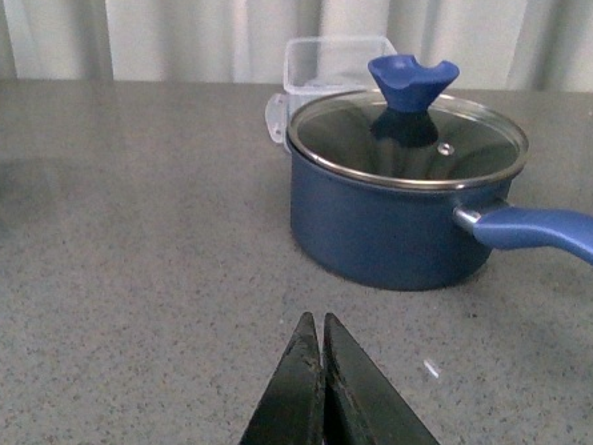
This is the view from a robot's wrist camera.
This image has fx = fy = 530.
Query: Compute the depth of pixel (379, 220) in camera coordinates. Measure in cm. Answer in a sentence.
Result: Seen from the camera, pixel (379, 220) lies at a depth of 34.0 cm.
Query: Tell me how far into the scene pixel (183, 105) sits, measured from the camera. Measure in cm. Answer in a sentence.
Result: The depth of pixel (183, 105) is 68.4 cm.
Query: Is pixel (159, 235) or pixel (517, 45) the nearer one? Answer in a sentence.
Result: For pixel (159, 235) versus pixel (517, 45), closer to the camera is pixel (159, 235).
Query: How far does the camera sit from pixel (324, 281)? Measure in cm. Answer in a sentence.
Result: Pixel (324, 281) has a depth from the camera of 38.2 cm.
